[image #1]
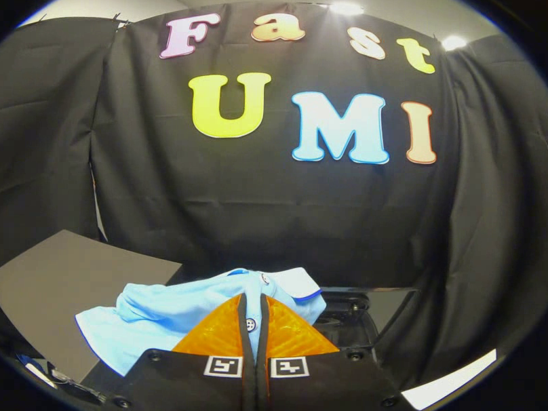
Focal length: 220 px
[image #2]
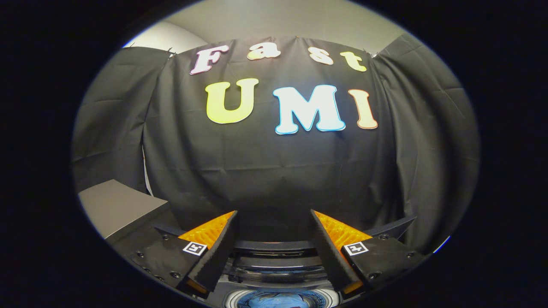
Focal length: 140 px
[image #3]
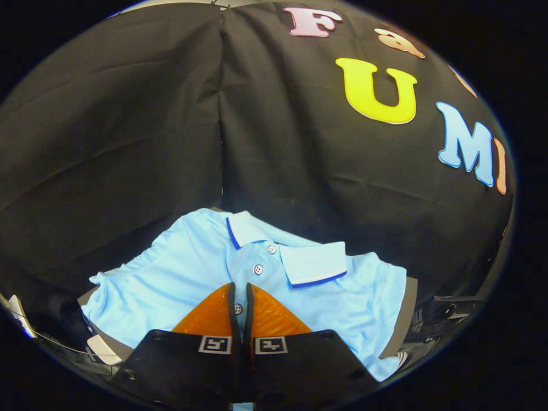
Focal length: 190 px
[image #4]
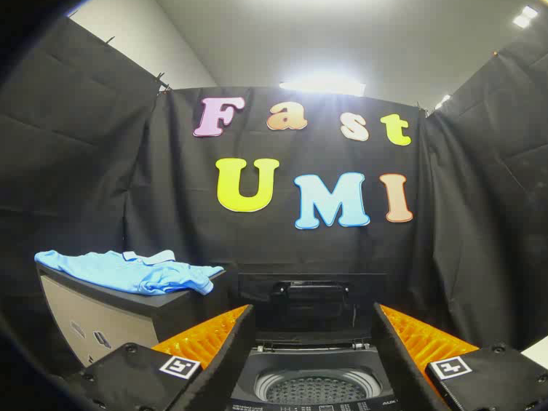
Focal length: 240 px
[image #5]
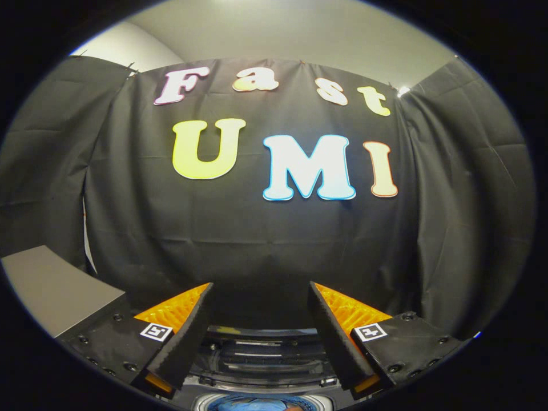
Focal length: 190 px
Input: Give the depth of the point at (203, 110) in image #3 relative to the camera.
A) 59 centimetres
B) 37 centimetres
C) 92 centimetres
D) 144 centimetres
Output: A
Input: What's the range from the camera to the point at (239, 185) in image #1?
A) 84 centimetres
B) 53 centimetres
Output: A
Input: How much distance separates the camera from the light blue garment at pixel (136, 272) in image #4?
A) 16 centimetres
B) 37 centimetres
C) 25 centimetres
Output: B
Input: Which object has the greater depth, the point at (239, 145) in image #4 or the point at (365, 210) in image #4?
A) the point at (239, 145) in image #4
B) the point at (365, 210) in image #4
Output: A
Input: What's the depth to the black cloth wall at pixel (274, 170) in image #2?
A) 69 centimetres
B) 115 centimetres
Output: A
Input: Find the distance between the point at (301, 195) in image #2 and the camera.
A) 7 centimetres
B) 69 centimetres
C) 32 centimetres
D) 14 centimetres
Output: B
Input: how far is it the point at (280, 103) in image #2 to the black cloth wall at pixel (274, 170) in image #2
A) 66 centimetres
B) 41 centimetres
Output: B
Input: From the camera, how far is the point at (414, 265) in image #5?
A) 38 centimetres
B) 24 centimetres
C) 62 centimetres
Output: C
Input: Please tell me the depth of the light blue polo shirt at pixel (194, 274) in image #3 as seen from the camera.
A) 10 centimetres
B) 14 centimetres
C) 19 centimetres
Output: C
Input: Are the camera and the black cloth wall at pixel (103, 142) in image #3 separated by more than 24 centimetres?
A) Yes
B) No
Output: A
